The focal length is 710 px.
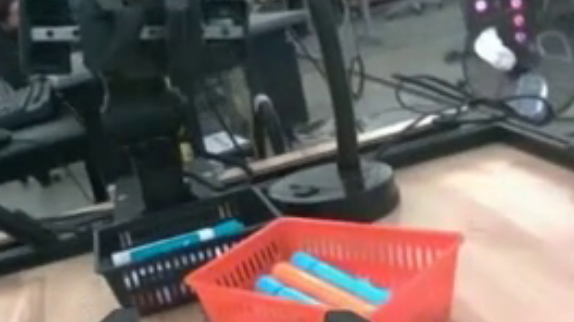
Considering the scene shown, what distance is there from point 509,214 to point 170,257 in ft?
0.931

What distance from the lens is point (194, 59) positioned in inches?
22.29

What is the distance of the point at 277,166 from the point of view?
0.834 meters

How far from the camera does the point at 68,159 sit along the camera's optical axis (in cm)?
113.5

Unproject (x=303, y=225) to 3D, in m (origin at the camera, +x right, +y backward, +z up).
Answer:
(0.010, -0.541, -0.049)

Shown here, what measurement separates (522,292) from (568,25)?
4076mm

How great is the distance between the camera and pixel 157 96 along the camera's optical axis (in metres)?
0.699

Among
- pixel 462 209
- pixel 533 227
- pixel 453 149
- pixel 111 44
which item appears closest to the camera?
pixel 111 44

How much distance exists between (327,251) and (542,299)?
144 mm

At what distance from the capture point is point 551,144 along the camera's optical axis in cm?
72.0

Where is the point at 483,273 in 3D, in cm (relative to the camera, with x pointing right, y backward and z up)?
(13.8, -52.9, -8.1)

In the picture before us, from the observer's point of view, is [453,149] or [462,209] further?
[453,149]

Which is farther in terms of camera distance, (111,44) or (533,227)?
(533,227)

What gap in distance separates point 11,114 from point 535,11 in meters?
3.567

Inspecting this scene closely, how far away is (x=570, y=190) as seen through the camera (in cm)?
64.2

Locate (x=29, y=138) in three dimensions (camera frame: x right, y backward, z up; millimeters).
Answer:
(-425, -1119, 39)

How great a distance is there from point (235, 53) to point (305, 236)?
0.546 ft

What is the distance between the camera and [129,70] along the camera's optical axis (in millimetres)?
565

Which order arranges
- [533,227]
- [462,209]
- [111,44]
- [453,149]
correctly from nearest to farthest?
1. [111,44]
2. [533,227]
3. [462,209]
4. [453,149]

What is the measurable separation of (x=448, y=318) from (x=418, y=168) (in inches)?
12.62

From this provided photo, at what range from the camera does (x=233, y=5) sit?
0.593m

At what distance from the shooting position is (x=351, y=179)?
70.3 centimetres
